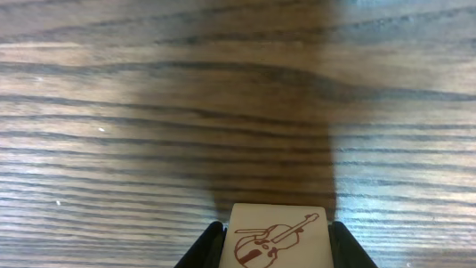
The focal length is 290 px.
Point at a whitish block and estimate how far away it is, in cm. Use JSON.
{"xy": [276, 261], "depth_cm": 7.9}
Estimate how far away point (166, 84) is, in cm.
8.3
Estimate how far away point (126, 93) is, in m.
0.09
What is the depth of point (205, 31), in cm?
7.6
